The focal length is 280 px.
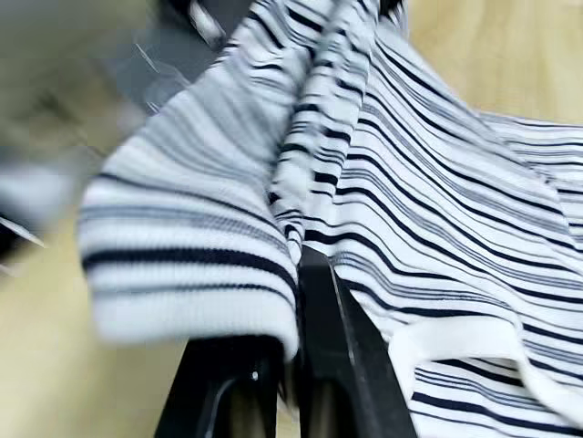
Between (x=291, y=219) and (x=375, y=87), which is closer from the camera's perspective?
(x=291, y=219)

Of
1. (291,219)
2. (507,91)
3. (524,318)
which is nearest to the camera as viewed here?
(291,219)

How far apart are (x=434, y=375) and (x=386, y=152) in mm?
109

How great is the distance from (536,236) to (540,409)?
9.3 centimetres

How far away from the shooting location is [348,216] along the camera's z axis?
0.404 ft

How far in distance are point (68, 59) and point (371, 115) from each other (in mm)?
149

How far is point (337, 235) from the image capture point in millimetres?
117

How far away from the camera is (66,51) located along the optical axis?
0.387ft

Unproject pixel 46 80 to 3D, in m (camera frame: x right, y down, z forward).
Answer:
(-0.108, -0.068, 0.120)

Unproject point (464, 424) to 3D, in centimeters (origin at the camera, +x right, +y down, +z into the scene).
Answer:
(6.9, 7.6, 10.9)

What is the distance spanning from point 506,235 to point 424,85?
0.11 meters

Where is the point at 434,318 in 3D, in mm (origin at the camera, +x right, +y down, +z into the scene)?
(61, 36, 119)

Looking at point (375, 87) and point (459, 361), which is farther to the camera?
point (375, 87)

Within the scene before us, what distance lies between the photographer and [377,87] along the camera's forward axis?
166 mm

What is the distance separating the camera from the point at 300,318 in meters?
0.06

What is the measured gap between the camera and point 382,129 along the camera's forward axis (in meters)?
0.16

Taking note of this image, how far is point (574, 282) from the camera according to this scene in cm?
14.9

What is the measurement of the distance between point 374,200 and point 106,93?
16.0 centimetres

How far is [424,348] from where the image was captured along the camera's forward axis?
115 mm

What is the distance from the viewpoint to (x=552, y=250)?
15.7cm

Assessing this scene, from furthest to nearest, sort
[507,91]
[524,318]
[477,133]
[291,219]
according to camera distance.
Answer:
[507,91], [477,133], [524,318], [291,219]

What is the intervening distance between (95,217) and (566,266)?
21.8 centimetres
